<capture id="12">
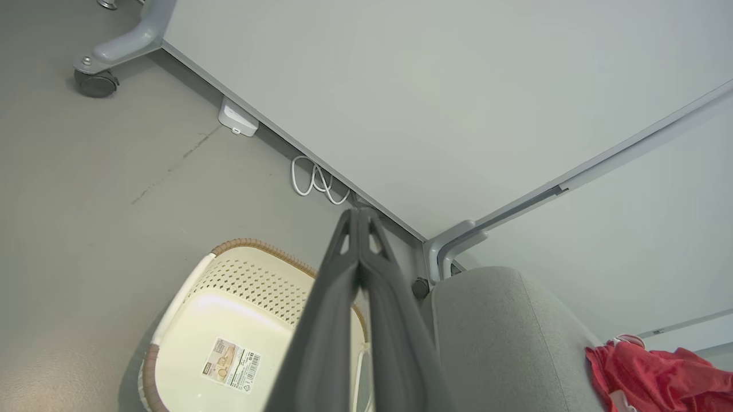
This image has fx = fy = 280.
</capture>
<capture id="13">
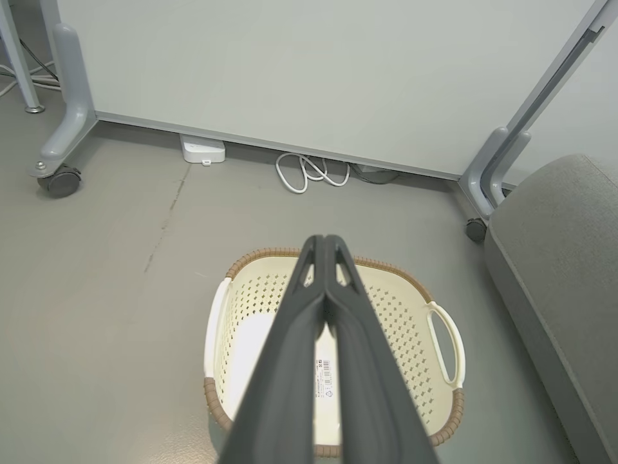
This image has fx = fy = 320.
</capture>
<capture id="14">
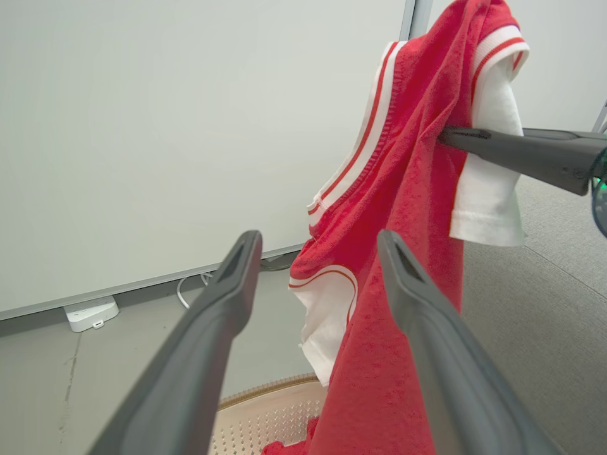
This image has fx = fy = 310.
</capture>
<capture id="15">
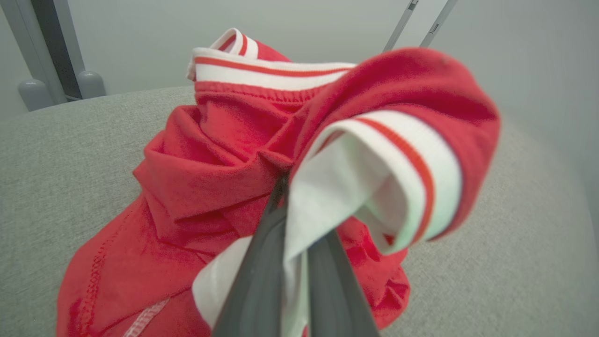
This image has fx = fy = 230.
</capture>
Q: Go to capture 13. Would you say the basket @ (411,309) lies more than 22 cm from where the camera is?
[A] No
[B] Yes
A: B
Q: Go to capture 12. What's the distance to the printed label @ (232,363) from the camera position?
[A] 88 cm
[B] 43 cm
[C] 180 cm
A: B
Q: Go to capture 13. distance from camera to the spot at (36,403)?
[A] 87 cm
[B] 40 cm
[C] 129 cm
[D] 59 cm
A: B
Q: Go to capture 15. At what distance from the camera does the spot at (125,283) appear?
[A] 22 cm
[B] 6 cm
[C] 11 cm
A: C
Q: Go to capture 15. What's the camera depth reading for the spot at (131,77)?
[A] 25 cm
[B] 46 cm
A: B
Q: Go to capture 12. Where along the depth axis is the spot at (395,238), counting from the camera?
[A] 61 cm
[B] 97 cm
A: B
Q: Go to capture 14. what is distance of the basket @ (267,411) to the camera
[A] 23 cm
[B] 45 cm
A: B
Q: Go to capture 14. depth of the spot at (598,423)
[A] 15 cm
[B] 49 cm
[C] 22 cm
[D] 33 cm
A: D
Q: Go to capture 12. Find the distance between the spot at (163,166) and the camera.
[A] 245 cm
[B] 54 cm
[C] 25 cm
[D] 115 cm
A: B
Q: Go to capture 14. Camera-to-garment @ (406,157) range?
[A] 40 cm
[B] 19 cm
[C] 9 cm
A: B
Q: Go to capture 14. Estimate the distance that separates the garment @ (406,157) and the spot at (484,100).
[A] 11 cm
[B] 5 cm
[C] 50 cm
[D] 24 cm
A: B
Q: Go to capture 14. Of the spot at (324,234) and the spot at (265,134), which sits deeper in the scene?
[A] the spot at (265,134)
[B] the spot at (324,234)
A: A
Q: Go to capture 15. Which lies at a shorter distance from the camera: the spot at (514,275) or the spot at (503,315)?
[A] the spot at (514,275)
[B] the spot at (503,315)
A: B
